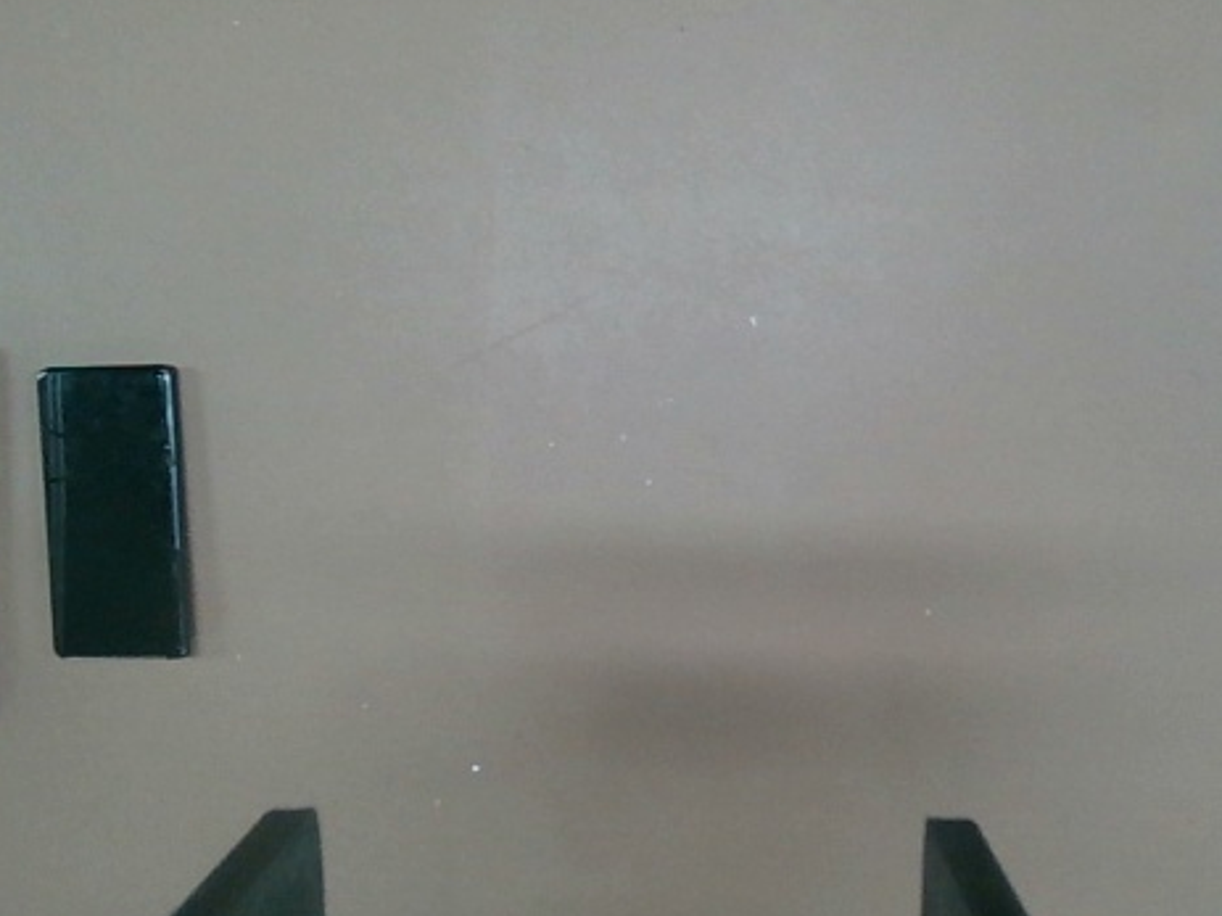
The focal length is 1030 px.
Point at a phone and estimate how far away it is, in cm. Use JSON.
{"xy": [114, 513], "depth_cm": 54.6}
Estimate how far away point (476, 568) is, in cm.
54.8
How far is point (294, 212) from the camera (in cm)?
53.4
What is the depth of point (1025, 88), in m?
0.518
